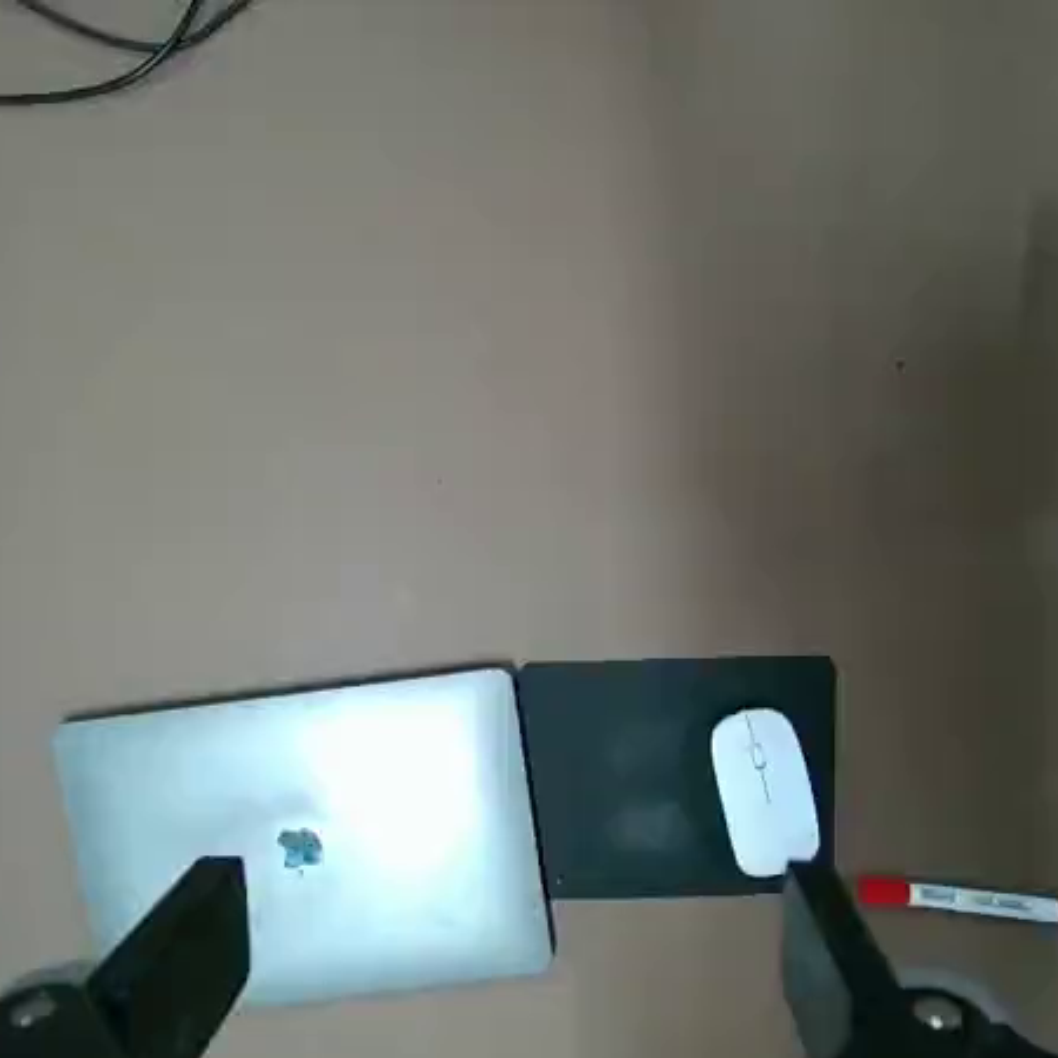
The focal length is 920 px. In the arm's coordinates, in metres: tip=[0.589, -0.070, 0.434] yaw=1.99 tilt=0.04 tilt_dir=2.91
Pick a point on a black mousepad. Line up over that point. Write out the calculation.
Black mousepad: at (617, 730)
Spot straight below the gripper: (554, 590)
Error right in the image: about 0.040 m
Error up in the image: about -0.092 m
Image right, in the arm's axes = (cos(yaw), sin(yaw)) = (cos(1.99), sin(1.99)) = (-0.407, 0.913)
Image up, in the arm's axes = (-sin(yaw), cos(yaw)) = (-0.913, -0.407)
Move = error right * image right + error up * image up = 0.040 * (-0.407, 0.913) + (-0.092) * (-0.913, -0.407) = (0.068, 0.074) m
New position = tip + move = (0.589, -0.070) + (0.068, 0.074) = (0.657, 0.004) m
Distance to move = sqrt(0.068^2 + 0.074^2) = 0.100 m
Lined up before moving (within 0.02 m)? 0.100 >= 0.02, so no
